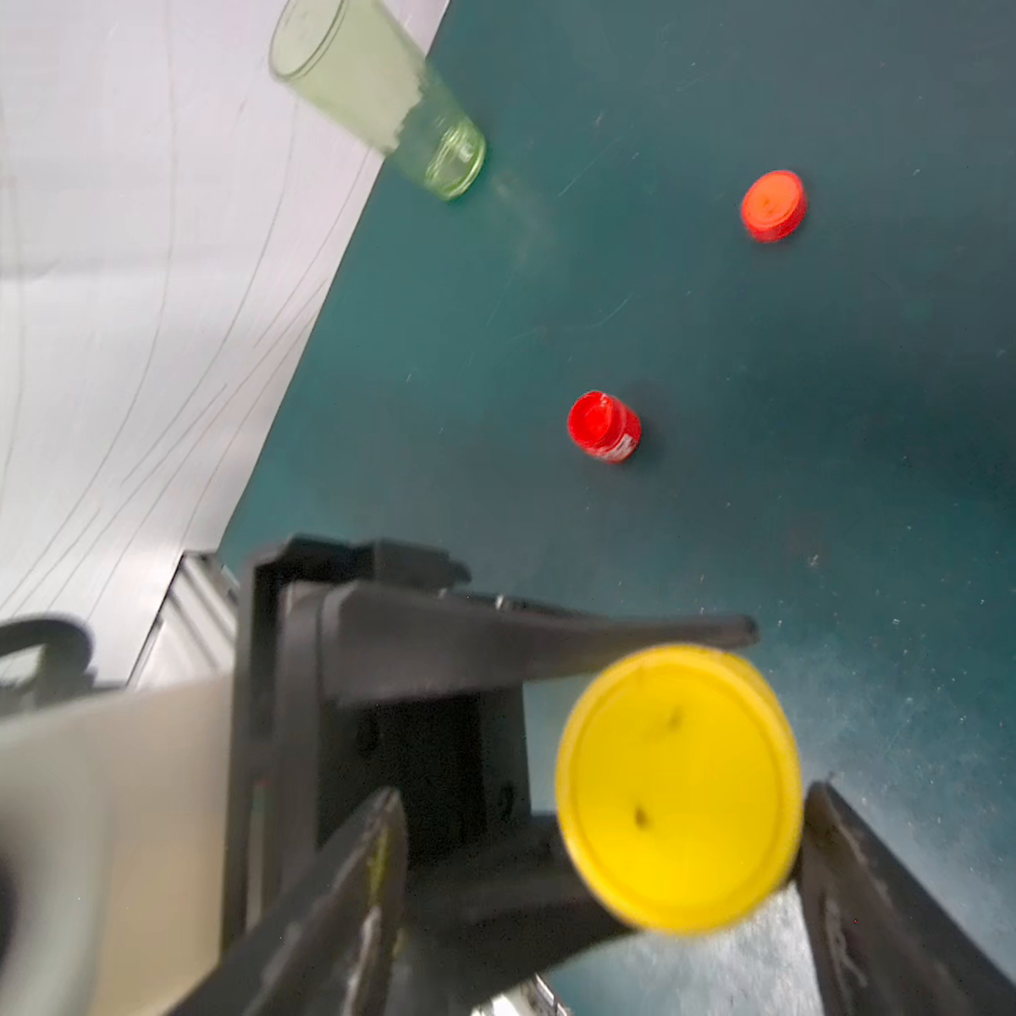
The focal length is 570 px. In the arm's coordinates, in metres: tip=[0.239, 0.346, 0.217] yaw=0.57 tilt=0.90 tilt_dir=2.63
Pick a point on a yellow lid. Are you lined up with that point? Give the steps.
Yellow lid: pixel (678, 756)
Going straight down, the gripper lands at: (820, 735)
Offset right in the picture: about 0.021 m (as if seen from straight overhead; perspective puts the point's pixel left of the landing spot)
Offset up in the picture: about 0.012 m (as if seen from straight overhead; perspective puts the point's pixel below the landing spot)
Picture right, in the arm's axes = (cos(yaw), sin(yaw)) = (cos(0.57), sin(0.57)) = (0.842, 0.540)
Picture up, in the arm's axes = (-sin(yaw), cos(yaw)) = (-0.540, 0.842)
Move = offset right * picture right + offset up * picture up = 0.021 * (0.842, 0.540) + 0.012 * (-0.540, 0.842) = (0.011, 0.021) m
Target = tip + move = (0.239, 0.346) + (0.011, 0.021) = (0.250, 0.367) m
Length of the move = sqrt(0.011^2 + 0.021^2) = 0.024 m
Lined up (within 0.02 m)? 0.024 >= 0.02, so no
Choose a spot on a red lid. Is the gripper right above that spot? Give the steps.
Red lid: pixel (774, 202)
Going straight down, the gripper lands at: (820, 735)
Offset right in the picture: about 0.008 m (as if seen from straight overhead; perspective puts the point's pixel left of the landing spot)
Offset up in the picture: about 0.263 m
Picture right, in the arm's axes = (cos(yaw), sin(yaw)) = (cos(0.57), sin(0.57)) = (0.842, 0.540)
Picture up, in the arm's axes = (-sin(yaw), cos(yaw)) = (-0.540, 0.842)
Move = offset right * picture right + offset up * picture up = 0.008 * (0.842, 0.540) + 0.263 * (-0.540, 0.842) = (-0.135, 0.226) m
Target = tip + move = (0.239, 0.346) + (-0.135, 0.226) = (0.104, 0.572) m
Length of the move = sqrt((-0.135)^2 + 0.226^2) = 0.263 m
Lined up (within 0.02 m)? 0.263 >= 0.02, so no
